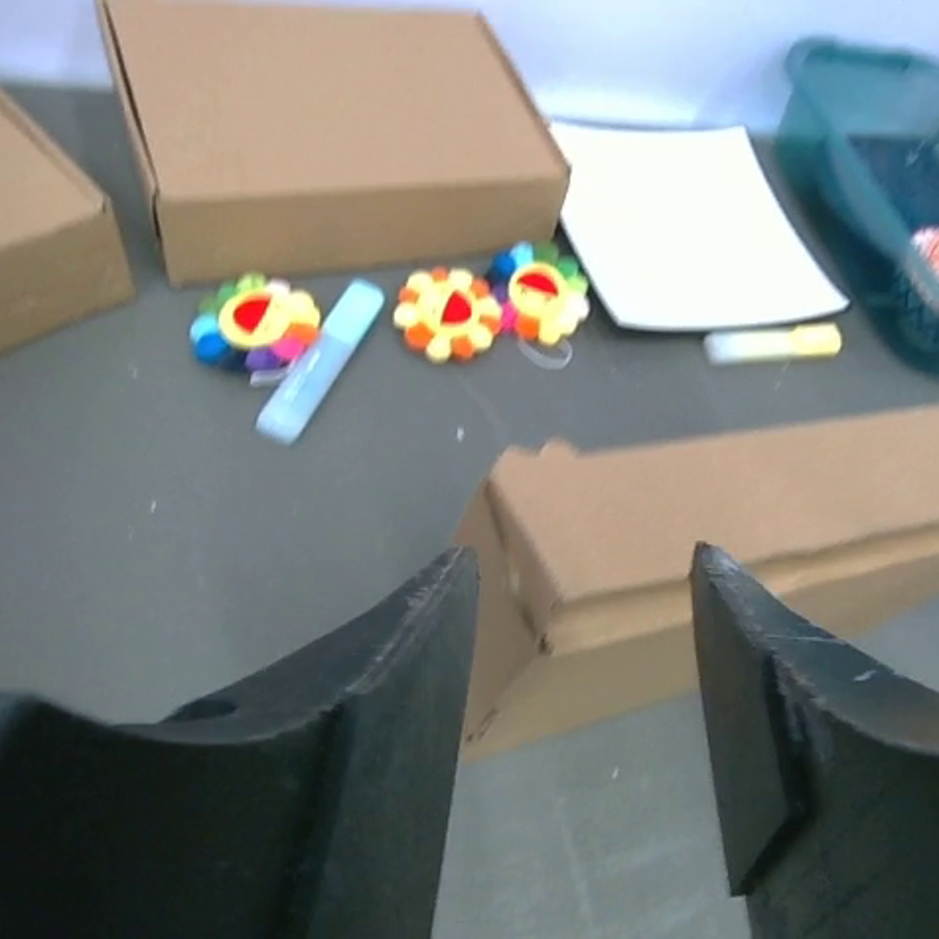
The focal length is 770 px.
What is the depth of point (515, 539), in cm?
23.6
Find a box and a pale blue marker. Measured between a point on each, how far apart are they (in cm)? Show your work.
Box: at (310, 139), depth: about 46.5 cm
Pale blue marker: at (296, 397), depth: about 42.6 cm
Difference across the image: about 16.1 cm
Depth difference = 46.5 - 42.6 = 3.9 cm
Distance = sqrt(difference across the image^2 + depth difference^2) = sqrt(16.1^2 + 3.9^2) = 16.6 cm
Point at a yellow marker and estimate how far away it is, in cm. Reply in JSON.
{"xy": [799, 342], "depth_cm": 57.9}
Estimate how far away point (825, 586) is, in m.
0.284
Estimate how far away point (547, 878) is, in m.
0.354
